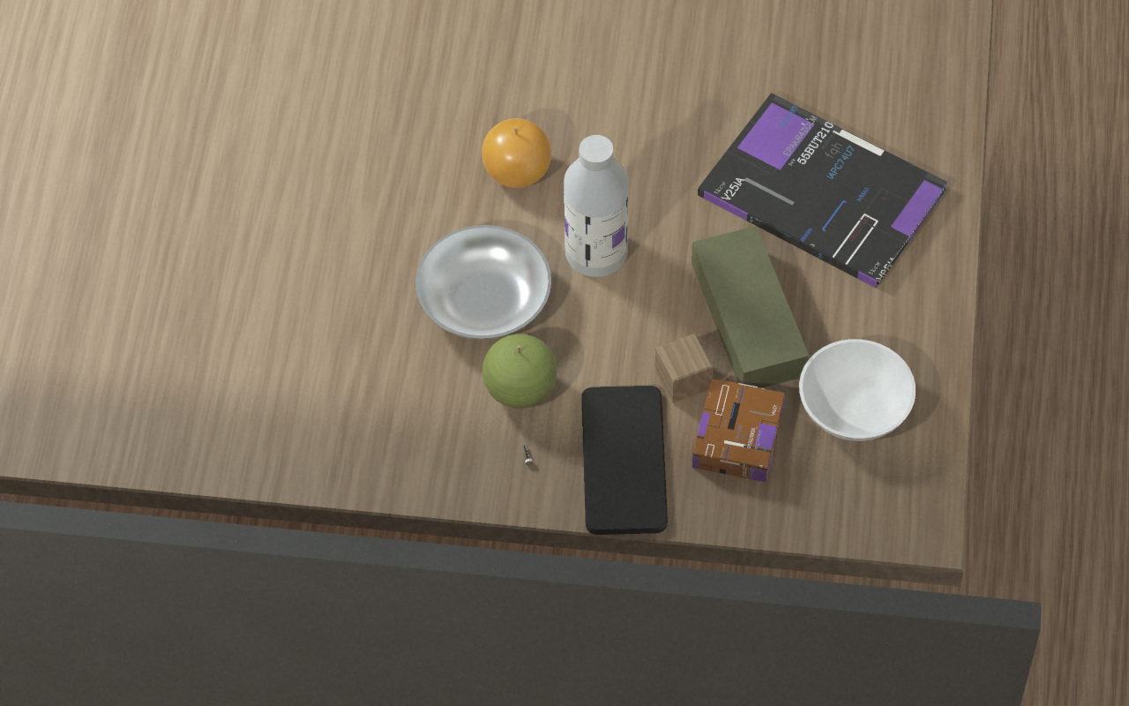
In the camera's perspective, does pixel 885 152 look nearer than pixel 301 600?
No

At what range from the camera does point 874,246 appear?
111.84 inches

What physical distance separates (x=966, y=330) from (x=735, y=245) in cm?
22.3

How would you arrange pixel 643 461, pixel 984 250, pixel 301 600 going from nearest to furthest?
pixel 301 600, pixel 643 461, pixel 984 250

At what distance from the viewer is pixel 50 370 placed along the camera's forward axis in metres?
2.79

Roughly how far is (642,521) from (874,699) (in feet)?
1.95

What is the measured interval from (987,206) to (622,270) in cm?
90.6

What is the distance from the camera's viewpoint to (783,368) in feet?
9.04

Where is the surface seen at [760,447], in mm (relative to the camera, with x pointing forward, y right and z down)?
(2711, 172, 83)

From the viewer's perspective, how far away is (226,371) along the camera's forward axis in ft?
9.15

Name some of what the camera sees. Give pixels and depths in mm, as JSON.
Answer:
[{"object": "cube", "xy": [684, 368], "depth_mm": 2740}, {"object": "book", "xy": [823, 190], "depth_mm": 2875}]

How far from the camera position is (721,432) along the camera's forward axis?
272.0 cm

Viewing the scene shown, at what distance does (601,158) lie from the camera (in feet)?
8.91

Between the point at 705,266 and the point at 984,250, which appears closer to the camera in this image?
the point at 705,266

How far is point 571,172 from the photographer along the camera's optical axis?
108.29 inches

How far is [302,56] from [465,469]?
490mm

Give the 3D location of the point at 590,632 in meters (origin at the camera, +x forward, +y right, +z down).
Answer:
(2.088, 0.018, 0.189)

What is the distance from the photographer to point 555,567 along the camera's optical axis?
203.9 cm
